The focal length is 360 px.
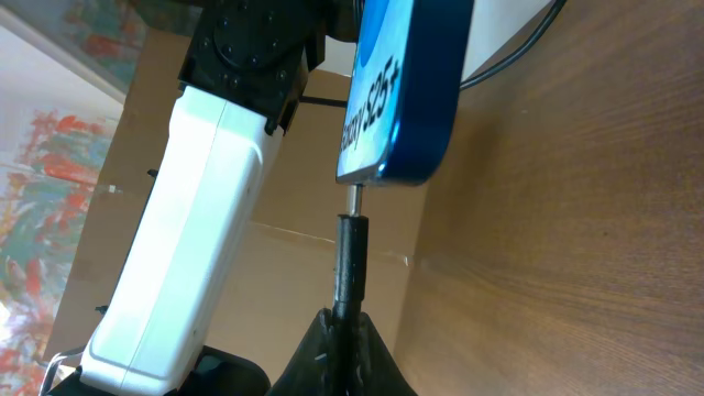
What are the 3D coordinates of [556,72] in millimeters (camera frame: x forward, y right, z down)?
(461, 270, -163)

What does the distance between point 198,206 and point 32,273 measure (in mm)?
2569

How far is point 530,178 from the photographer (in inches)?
18.18

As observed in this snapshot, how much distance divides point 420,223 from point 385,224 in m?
0.084

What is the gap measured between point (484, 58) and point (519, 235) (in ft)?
1.309

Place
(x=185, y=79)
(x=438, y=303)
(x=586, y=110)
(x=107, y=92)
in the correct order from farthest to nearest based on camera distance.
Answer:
(x=107, y=92), (x=438, y=303), (x=586, y=110), (x=185, y=79)

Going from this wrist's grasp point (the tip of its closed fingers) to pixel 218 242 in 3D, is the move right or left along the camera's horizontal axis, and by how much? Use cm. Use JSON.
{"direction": "left", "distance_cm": 7.5}

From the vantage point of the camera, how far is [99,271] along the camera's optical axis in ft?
2.529

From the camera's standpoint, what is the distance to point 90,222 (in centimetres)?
78.6

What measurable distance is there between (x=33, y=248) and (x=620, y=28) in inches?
107.89

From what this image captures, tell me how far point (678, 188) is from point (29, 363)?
286.0 cm

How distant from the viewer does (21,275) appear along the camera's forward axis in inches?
80.14

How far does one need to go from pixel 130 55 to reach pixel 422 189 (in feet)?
7.275

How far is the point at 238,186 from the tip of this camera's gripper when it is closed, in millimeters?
131

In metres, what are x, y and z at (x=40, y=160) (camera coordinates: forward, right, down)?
(2.090, -1.825, -0.218)

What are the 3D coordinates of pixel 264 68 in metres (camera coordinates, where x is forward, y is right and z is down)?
(0.191, -0.045, -0.069)

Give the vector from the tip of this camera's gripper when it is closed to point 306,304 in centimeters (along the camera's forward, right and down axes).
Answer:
(72.3, -9.7, 21.1)

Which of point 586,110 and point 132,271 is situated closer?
point 132,271

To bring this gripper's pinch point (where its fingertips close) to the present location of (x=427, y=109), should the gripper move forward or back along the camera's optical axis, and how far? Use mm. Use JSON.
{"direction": "back", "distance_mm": 49}

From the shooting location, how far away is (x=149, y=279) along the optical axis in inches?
7.94

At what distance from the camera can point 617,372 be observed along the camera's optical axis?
11.03 inches

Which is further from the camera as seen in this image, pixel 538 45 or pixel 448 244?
pixel 448 244

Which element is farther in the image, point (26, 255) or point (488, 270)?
point (26, 255)

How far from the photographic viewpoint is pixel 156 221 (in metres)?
0.200

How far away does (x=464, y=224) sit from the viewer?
623mm

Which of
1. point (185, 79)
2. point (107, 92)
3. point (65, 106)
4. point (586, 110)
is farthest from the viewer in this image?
point (65, 106)

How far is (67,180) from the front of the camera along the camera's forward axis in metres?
2.100
